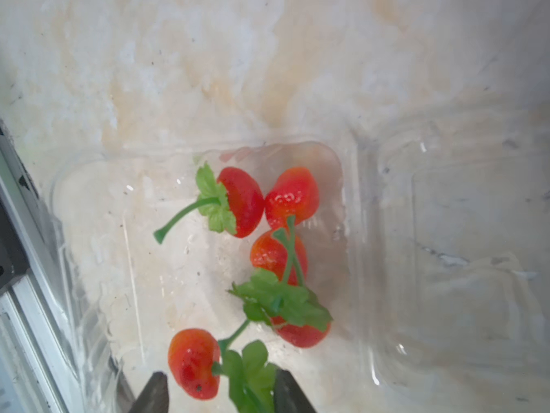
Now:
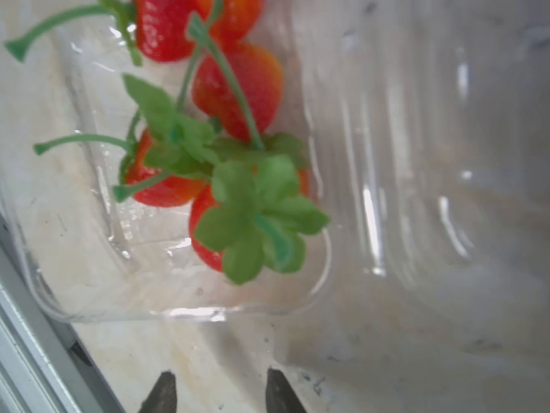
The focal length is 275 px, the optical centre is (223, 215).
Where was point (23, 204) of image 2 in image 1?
[100, 282]
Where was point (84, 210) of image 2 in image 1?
[147, 296]
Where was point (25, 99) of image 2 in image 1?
[113, 214]
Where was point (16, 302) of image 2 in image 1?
[82, 350]
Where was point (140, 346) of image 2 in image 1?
[178, 399]
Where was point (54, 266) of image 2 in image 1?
[118, 330]
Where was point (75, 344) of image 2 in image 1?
[125, 389]
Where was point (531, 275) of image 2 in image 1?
[448, 399]
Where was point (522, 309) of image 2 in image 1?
out of view
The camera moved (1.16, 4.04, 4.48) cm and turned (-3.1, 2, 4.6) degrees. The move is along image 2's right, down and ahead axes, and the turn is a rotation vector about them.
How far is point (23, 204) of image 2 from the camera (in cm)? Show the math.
In image 1: (100, 282)
Lens distortion: small
Without the rotation = (100, 282) rotated by (3.1, -2, -4.6) degrees = (95, 277)
Parallax in y = 277 - 204 = 73 px
Pixels from centre = 277 - 215 = 62 px
Depth = (focal length * move down - pixels from centre * move ahead) / parallax = (275 * 4.04 - 62 * 4.48) / 73 = (1111 - 277.76) / 73 = 833.24 / 73 = 11.4 cm
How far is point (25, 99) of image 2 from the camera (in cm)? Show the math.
In image 1: (113, 214)
Lens distortion: small, but non-square pixels can throw off triangulation
Estimated depth ≈ 11.1 cm
